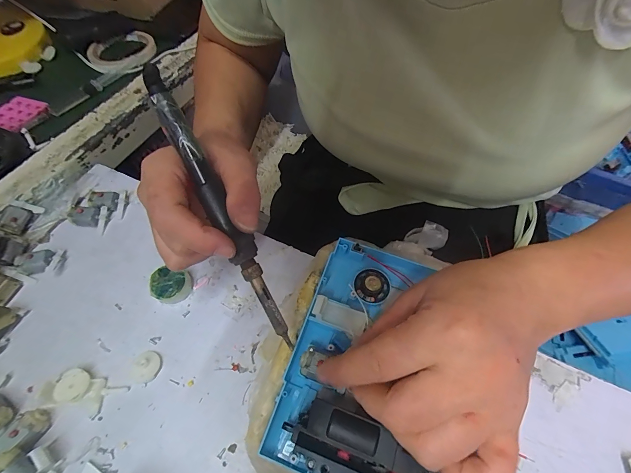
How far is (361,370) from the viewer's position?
0.518ft

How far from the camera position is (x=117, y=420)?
0.757 ft

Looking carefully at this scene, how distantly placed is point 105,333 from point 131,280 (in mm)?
50

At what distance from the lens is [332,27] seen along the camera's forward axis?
22.8cm

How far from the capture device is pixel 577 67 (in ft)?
0.578

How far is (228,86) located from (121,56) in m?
0.273

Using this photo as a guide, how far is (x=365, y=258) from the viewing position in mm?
258

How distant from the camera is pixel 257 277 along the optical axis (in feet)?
0.644

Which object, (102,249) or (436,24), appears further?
(102,249)

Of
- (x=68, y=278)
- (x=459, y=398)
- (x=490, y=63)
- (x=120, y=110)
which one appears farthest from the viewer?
(x=120, y=110)

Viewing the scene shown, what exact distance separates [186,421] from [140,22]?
23.55 inches

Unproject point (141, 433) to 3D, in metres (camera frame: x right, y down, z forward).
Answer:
(-0.129, 0.146, 0.227)

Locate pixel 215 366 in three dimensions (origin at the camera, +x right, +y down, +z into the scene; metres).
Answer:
(-0.082, 0.106, 0.250)

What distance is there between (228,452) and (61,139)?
1.262 feet

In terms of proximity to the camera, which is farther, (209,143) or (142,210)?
(142,210)

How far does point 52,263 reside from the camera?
286mm

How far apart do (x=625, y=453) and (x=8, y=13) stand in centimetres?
97.9

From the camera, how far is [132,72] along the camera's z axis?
0.438 meters

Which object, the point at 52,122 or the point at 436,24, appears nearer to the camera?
the point at 436,24

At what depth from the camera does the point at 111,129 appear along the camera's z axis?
38.0 centimetres

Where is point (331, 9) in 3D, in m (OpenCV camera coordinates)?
(0.012, -0.165, 0.223)

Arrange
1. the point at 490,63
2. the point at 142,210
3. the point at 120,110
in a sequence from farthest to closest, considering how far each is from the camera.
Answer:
the point at 120,110 > the point at 142,210 > the point at 490,63

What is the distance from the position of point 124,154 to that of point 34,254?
17.6 cm
